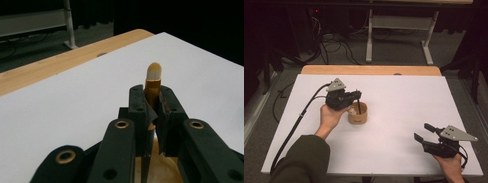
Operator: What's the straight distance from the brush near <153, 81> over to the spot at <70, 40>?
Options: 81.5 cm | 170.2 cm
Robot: 170.2 cm
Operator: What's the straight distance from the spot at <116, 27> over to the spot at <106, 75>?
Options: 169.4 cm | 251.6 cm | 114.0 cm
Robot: 114.0 cm
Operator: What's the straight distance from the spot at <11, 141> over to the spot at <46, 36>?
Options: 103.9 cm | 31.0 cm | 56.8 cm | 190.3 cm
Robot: 190.3 cm
